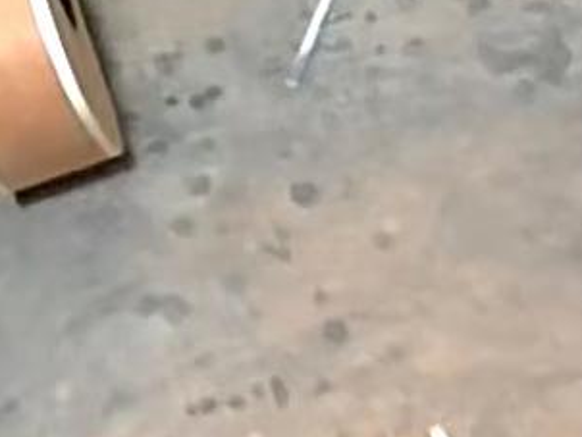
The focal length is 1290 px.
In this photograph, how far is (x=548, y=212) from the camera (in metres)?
0.617

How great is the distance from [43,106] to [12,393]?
144 mm

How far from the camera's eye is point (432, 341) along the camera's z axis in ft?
1.977

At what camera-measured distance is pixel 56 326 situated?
63.2 centimetres

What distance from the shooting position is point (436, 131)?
2.115 ft

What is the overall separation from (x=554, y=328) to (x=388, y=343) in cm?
7.8

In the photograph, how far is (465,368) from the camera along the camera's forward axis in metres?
0.598

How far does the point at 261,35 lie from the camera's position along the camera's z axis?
0.678 metres

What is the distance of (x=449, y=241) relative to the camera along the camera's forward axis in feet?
2.031

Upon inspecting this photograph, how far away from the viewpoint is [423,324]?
60.6 centimetres

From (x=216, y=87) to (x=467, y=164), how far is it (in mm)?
138

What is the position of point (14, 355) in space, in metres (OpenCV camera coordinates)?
(-0.130, 0.064, 0.627)

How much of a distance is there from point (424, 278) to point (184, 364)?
0.120 meters

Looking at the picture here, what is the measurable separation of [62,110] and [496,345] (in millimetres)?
224

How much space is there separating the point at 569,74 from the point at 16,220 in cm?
28.8

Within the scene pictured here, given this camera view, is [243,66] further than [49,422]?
Yes

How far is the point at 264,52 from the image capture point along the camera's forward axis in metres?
0.674

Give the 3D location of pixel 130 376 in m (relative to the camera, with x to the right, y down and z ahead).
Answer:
(-0.074, 0.073, 0.616)

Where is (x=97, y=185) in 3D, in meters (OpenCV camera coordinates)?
(-0.097, -0.017, 0.656)
